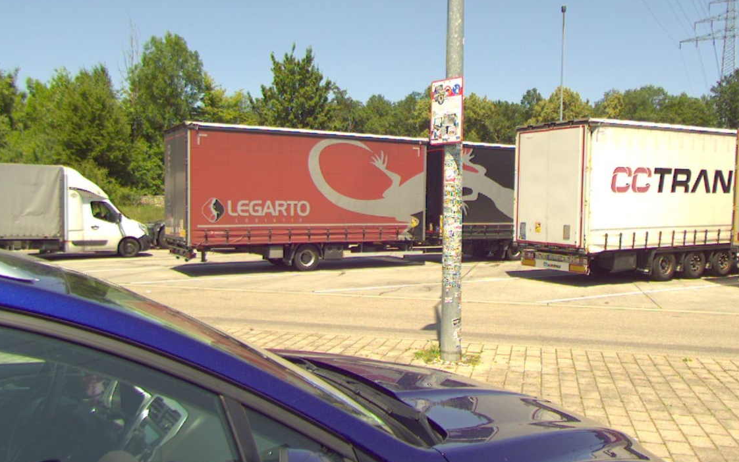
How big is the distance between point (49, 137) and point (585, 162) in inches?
1299

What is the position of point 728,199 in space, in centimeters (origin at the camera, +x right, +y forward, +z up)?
(891, 1612, 75)

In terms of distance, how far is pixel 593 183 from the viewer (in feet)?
52.6

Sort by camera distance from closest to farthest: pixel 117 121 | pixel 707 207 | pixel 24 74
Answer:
1. pixel 707 207
2. pixel 117 121
3. pixel 24 74

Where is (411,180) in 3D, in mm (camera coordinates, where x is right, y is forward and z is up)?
(1357, 20957, 1572)

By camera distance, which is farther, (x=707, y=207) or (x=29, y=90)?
(x=29, y=90)

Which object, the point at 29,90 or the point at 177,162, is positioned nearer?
the point at 177,162

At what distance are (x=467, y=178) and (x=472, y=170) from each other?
0.33 metres

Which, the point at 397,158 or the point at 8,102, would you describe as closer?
the point at 397,158

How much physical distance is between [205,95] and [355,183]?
84.2ft

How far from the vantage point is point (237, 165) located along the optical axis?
1796 centimetres

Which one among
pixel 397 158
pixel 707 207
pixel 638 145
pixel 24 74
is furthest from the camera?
pixel 24 74

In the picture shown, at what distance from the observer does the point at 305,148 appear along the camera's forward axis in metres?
19.0

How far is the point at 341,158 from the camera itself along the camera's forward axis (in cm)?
1960

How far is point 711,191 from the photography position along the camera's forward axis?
18.5 m

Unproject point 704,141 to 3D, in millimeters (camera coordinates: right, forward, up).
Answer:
(9366, 18194, 2425)

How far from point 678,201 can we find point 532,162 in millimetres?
4223

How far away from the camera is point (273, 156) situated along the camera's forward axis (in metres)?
18.5

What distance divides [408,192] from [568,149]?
6.19 m

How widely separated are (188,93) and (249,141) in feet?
82.4

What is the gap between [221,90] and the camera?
150ft

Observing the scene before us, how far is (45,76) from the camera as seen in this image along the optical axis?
144 feet

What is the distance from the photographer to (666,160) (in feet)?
57.0
